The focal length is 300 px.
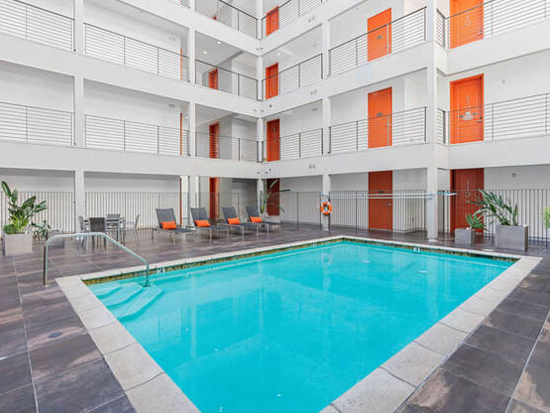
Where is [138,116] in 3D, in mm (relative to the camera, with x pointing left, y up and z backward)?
(5373, 3522, -11702)

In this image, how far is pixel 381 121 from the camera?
11.2 m

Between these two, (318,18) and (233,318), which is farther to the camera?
(318,18)

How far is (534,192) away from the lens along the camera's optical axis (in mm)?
8784

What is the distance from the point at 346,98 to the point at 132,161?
331 inches

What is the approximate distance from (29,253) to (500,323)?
8517 mm

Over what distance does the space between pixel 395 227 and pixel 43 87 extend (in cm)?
1285

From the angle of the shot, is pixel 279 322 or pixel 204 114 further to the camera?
pixel 204 114

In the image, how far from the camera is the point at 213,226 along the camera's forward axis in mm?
9425

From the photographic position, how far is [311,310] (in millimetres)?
4176

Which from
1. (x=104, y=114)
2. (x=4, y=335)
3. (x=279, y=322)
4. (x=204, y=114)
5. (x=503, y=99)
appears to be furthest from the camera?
(x=204, y=114)

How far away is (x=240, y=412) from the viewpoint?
224 centimetres

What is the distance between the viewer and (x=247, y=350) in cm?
313

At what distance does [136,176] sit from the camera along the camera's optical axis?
38.9ft

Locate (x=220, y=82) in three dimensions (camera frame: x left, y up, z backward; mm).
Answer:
(2725, 6151, -14974)

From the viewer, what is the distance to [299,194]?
14.2 m

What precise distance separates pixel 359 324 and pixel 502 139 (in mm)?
7267

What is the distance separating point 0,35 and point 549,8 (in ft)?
48.2

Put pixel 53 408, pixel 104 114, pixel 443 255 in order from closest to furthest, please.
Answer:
pixel 53 408, pixel 443 255, pixel 104 114

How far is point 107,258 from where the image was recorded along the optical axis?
20.4ft

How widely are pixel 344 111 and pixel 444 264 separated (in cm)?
766

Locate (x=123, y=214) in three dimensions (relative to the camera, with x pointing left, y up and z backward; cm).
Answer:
(589, -33, -1156)

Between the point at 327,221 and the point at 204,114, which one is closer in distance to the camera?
the point at 327,221
